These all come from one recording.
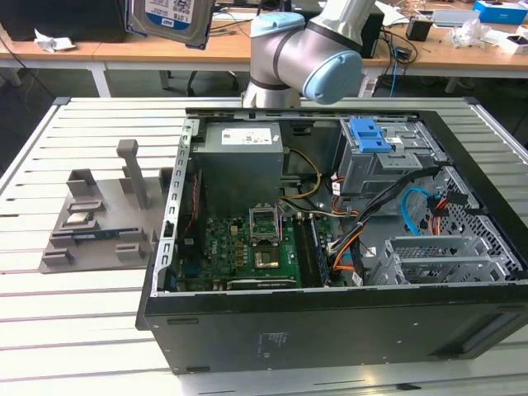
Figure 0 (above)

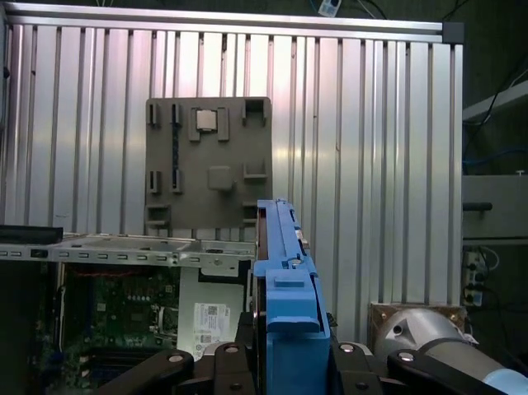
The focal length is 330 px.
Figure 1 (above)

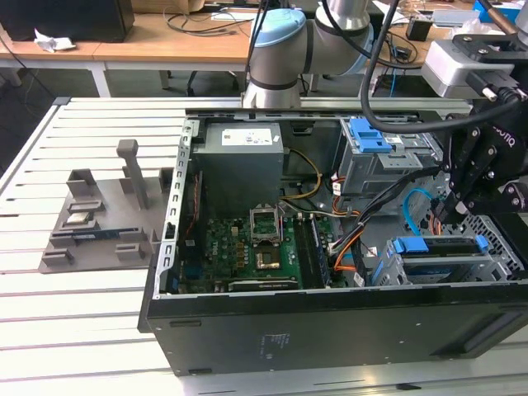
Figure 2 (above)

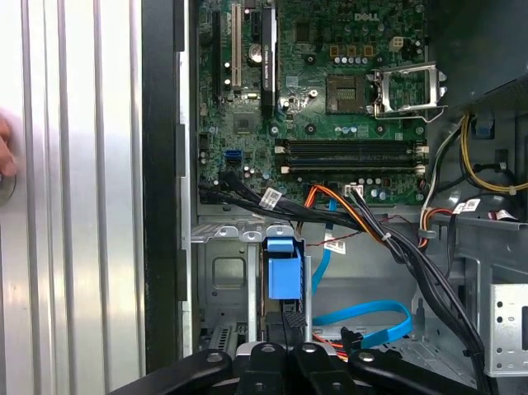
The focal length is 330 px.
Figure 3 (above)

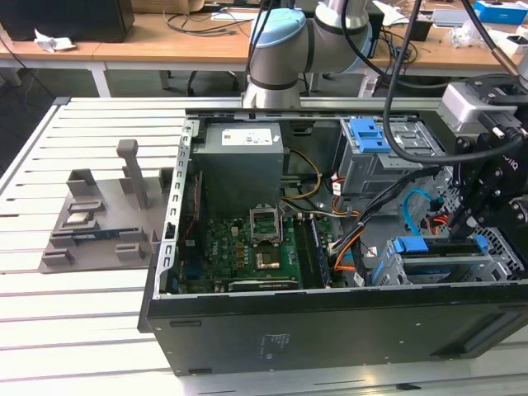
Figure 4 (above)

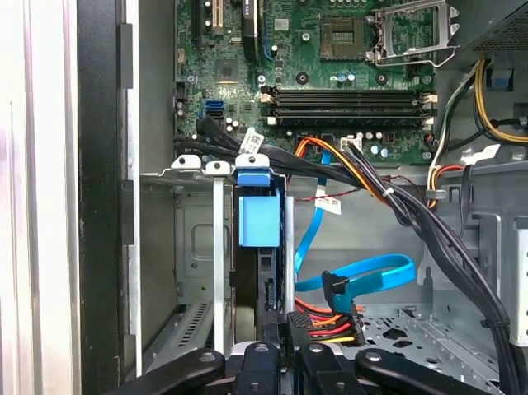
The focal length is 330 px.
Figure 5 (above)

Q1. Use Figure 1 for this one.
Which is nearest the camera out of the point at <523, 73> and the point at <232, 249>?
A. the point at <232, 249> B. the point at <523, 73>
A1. A

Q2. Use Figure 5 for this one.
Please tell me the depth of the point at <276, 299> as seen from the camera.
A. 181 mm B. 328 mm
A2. A

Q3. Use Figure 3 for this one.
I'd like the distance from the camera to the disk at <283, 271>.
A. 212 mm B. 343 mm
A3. A

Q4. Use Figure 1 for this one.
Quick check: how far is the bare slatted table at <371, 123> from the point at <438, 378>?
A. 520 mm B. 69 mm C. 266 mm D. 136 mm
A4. A

